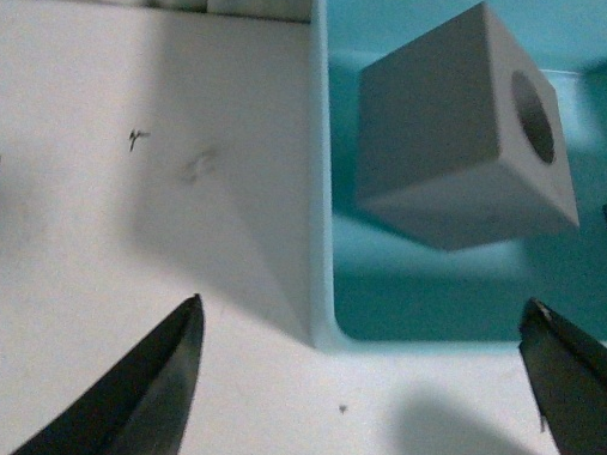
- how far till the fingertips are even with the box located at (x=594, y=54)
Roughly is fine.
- about 304mm
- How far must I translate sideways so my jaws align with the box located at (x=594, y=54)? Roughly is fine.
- right 217mm
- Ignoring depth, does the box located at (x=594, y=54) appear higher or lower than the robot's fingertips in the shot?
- higher
